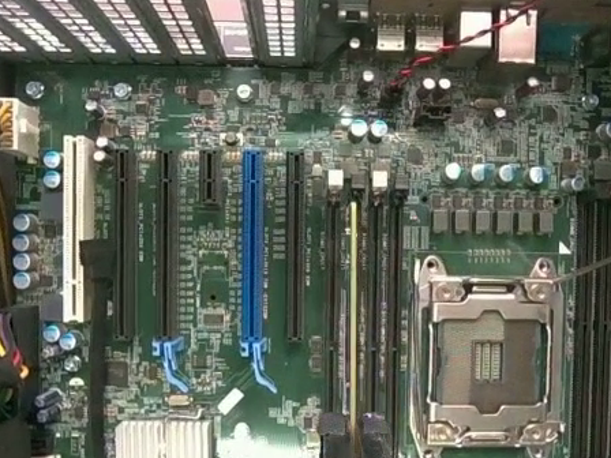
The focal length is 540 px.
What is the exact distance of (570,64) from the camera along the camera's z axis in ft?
0.882

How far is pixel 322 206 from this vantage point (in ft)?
0.867

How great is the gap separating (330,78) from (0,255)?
0.178m

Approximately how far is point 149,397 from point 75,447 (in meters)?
0.045

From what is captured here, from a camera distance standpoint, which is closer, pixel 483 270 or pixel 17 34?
pixel 17 34

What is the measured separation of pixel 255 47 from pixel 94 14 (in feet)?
0.219

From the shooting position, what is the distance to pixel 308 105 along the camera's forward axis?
26.7 cm

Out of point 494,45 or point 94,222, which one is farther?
point 94,222

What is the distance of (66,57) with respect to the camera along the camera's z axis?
0.261m

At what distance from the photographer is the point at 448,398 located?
258 millimetres

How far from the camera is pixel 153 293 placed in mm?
262

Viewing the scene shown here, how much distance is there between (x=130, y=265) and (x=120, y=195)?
3.3 centimetres

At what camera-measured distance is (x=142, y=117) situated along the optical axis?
0.872 ft

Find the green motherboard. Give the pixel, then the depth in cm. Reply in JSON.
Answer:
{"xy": [222, 326], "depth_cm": 26.2}

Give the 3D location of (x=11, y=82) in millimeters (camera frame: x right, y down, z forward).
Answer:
(-143, -71, 268)

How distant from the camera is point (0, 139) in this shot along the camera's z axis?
0.779 ft

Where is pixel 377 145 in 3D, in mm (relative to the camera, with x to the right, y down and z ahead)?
(35, -41, 266)

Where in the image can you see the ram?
(355, 300)

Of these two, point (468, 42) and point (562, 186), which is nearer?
point (468, 42)
